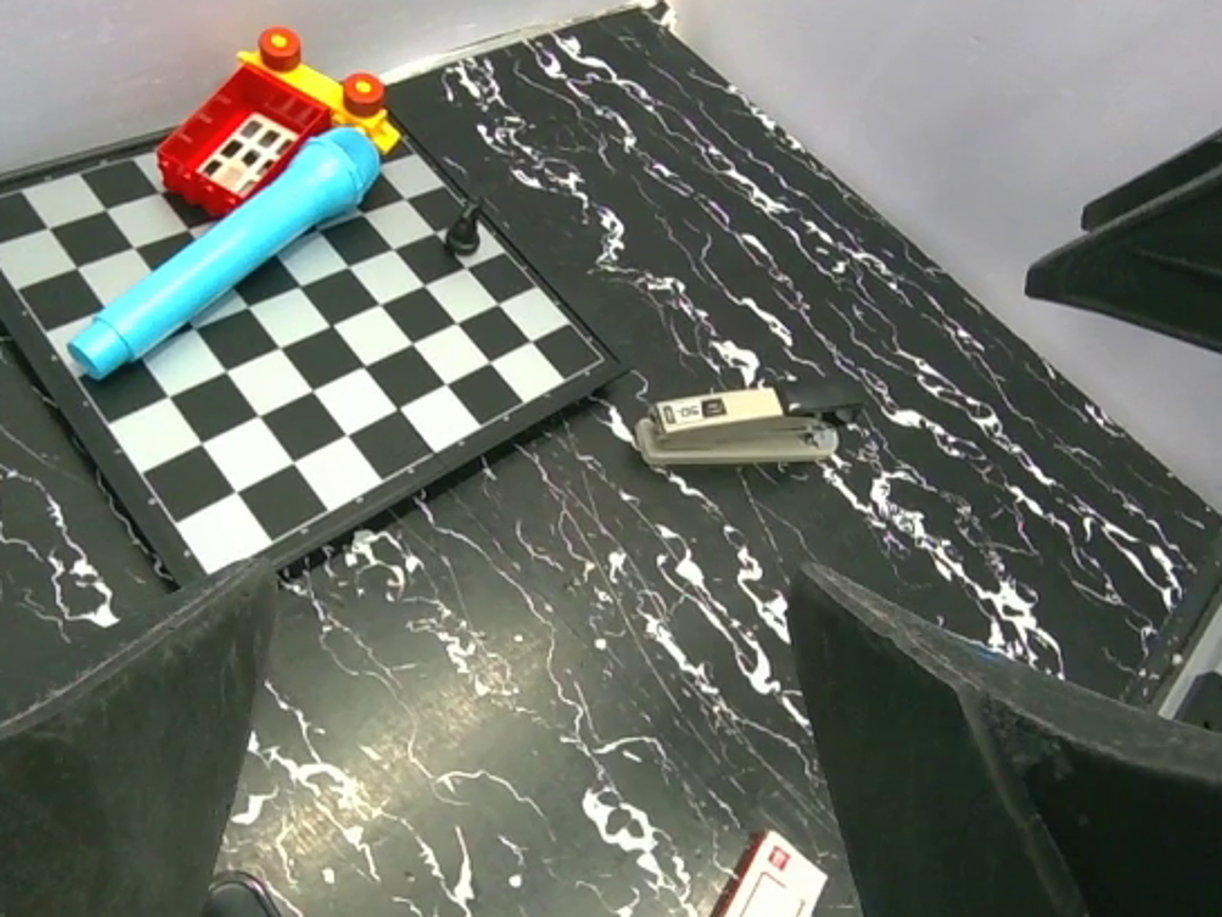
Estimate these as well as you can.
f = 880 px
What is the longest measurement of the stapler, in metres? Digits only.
0.155
